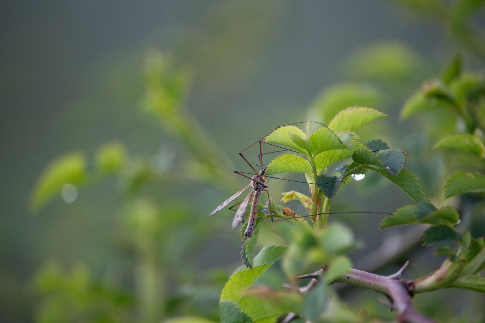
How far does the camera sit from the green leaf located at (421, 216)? 157 millimetres
